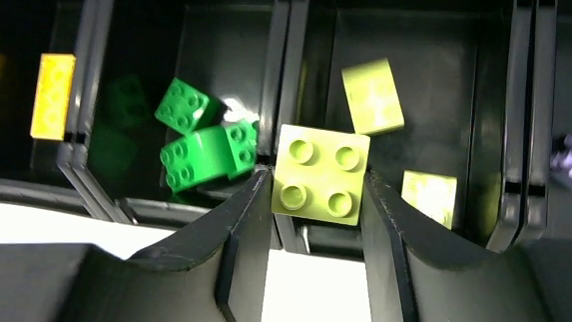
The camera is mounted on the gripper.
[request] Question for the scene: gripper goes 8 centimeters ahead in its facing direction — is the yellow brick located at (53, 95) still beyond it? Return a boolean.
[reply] True
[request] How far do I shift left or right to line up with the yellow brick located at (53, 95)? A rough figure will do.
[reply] Left by 20 centimeters
